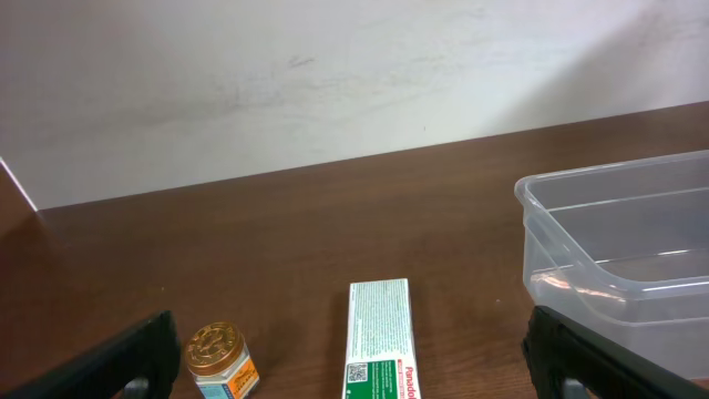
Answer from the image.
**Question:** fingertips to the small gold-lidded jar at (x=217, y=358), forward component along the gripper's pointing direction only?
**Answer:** 0.10 m

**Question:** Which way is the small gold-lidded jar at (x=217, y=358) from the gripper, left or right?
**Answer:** left

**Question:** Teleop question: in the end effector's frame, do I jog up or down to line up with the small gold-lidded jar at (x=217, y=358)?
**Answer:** down

